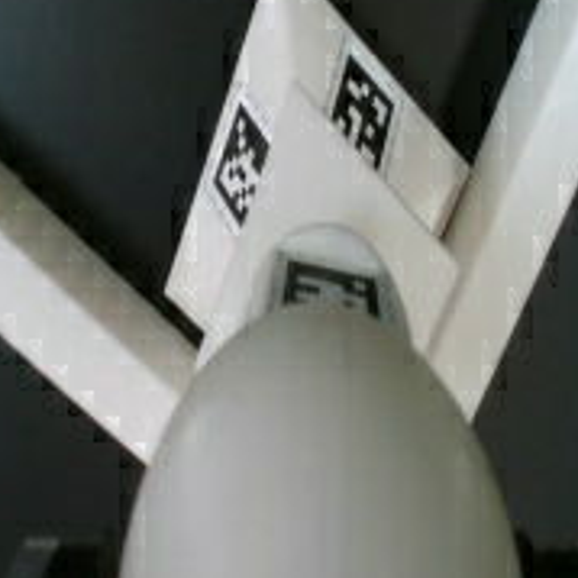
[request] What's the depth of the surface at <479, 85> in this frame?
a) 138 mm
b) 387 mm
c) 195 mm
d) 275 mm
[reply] c
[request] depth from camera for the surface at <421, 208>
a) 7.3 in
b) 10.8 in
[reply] a
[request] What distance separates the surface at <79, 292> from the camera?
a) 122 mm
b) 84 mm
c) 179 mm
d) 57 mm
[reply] c
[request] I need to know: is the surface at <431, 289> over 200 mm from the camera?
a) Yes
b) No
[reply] b
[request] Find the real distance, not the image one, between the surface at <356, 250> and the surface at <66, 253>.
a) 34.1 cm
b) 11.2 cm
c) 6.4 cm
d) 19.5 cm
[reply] b
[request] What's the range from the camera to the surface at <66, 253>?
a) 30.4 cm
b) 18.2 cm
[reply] b
